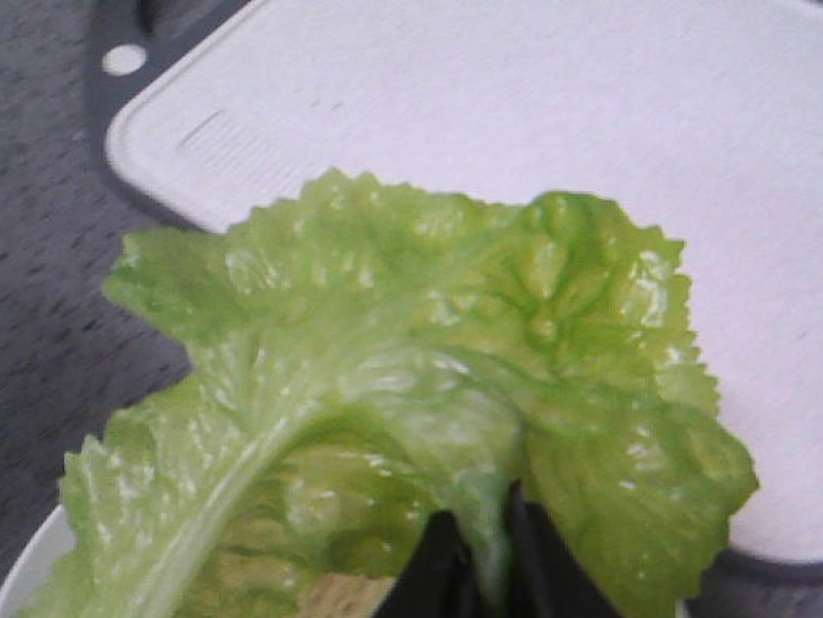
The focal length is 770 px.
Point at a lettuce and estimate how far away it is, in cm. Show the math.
Position in the image: (406, 351)
Endpoints: (61, 490), (703, 368)
Apparent span = sqrt((703 - 61)^2 + (490 - 368)^2) = 653 px
Actual span: about 12.1 cm
Depth = focal length * actual span / apparent span = 770 * 12.1 / 653 = 14.3 cm
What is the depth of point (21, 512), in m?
0.24
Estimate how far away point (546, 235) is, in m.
0.15
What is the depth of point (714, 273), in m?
0.27
